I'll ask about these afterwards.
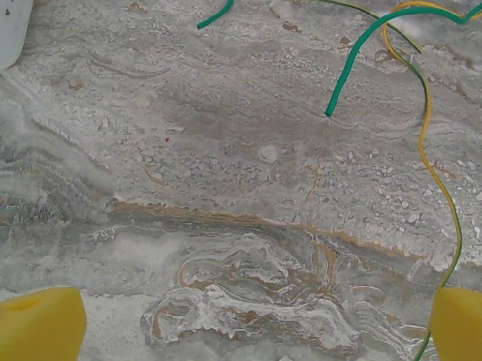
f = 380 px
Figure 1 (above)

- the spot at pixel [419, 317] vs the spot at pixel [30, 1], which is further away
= spot at pixel [30, 1]
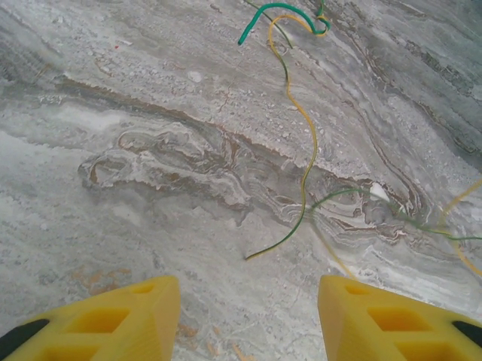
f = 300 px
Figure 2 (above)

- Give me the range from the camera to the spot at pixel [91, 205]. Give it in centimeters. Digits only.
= 16.2
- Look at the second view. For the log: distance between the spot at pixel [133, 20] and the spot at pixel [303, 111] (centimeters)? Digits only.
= 15.0
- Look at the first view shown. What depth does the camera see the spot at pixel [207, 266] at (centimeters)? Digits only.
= 19.4
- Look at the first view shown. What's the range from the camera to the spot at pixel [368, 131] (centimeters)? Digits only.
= 20.8
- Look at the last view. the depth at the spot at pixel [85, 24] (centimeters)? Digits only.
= 20.2
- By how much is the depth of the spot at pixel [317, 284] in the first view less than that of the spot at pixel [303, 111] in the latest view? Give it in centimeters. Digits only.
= 6.4
